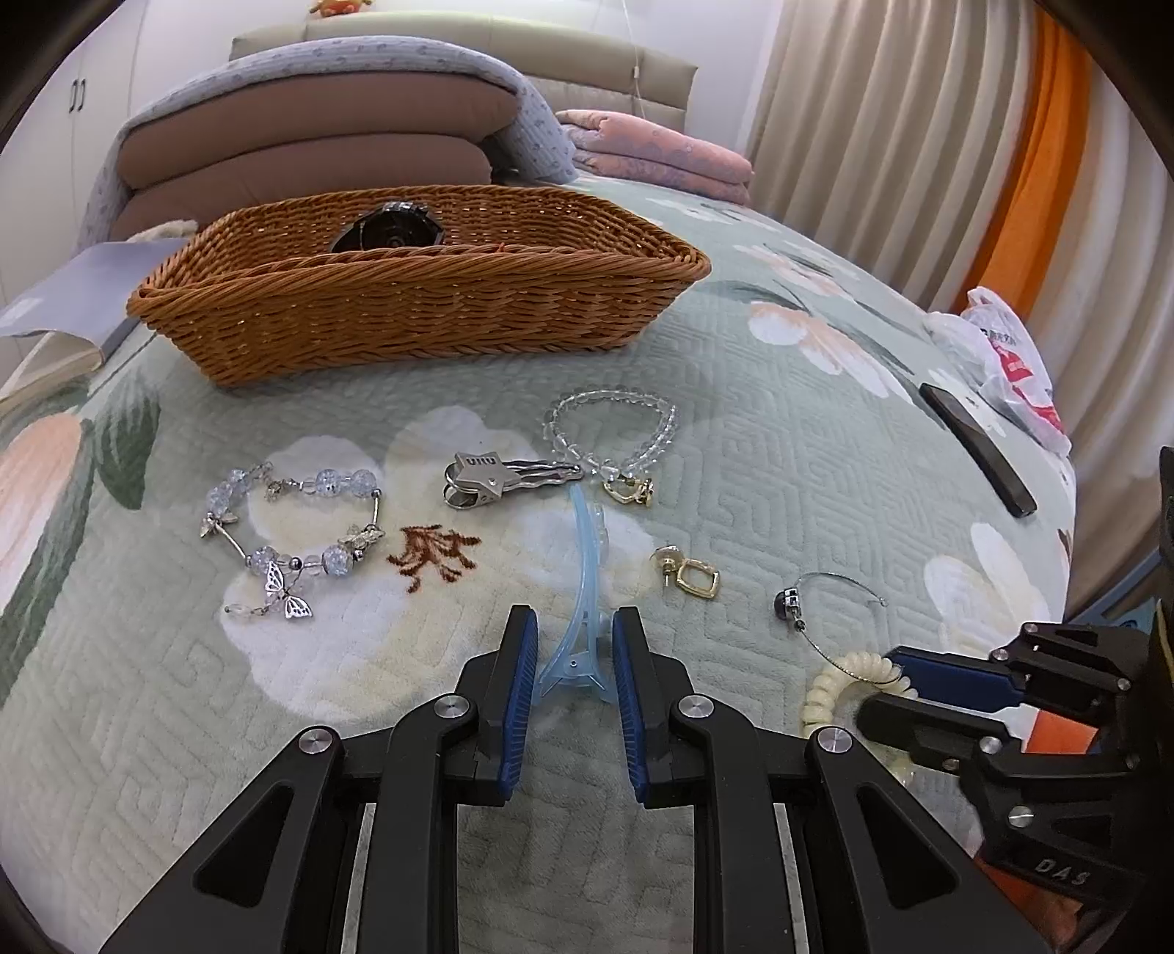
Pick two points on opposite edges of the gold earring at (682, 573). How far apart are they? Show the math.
Real size: about 2.6 cm
Edge pixels: (651, 557), (717, 592)
Apparent size = sqrt((717 - 651)^2 + (592 - 557)^2) = 75 px
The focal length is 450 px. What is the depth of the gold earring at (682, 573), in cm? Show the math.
Depth = focal length * real size / apparent size = 450 * 2.6 / 75 = 15.6 cm
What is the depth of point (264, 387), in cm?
17.5
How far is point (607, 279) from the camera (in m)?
0.185
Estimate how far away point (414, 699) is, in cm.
10.4
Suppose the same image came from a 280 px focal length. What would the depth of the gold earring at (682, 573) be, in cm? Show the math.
Depth = focal length * real size / apparent size = 280 * 2.6 / 75 = 9.7 cm
